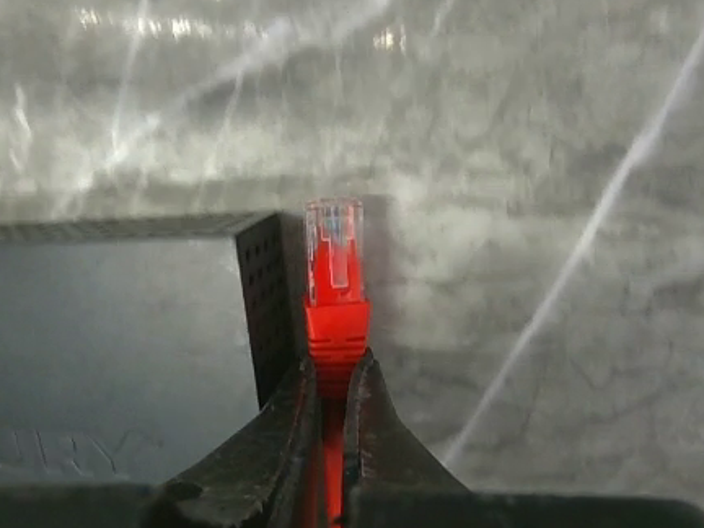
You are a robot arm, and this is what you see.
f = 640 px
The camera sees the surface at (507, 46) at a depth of 12.5 centimetres.
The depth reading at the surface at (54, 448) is 14.6 centimetres.
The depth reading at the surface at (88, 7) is 14.3 centimetres.
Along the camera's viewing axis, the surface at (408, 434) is 9.6 centimetres out.
